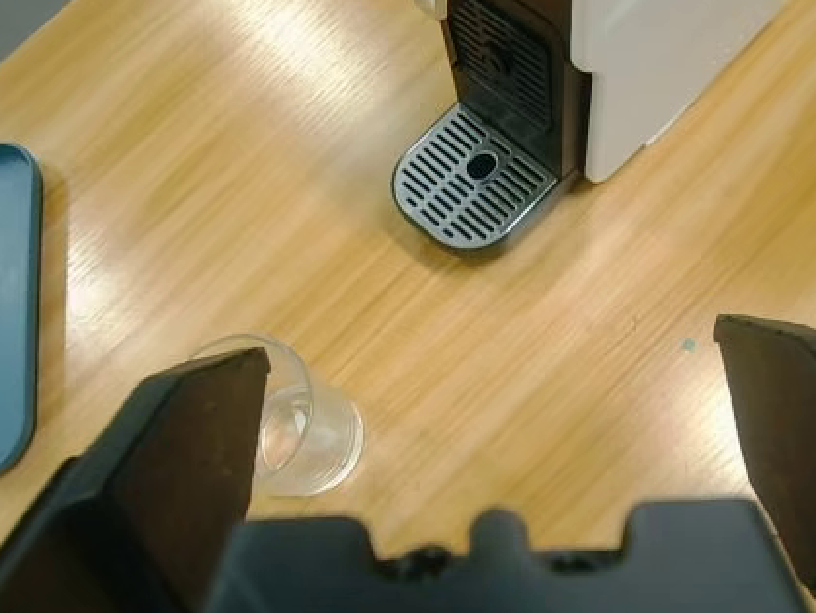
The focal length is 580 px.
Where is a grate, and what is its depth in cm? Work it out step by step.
Location: (467, 186)
Edges: (431, 232), (506, 138)
Span in pixels = √((506 − 431)² + (232 − 138)²) = 120 px
Physical span ≈ 7.3 cm
Distance from the camera = focal length × physical span / span in pixels = 580 × 7.3 / 120 = 35.3 cm
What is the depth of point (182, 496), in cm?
8.8
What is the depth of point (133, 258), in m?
0.38
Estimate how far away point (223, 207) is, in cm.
38.3
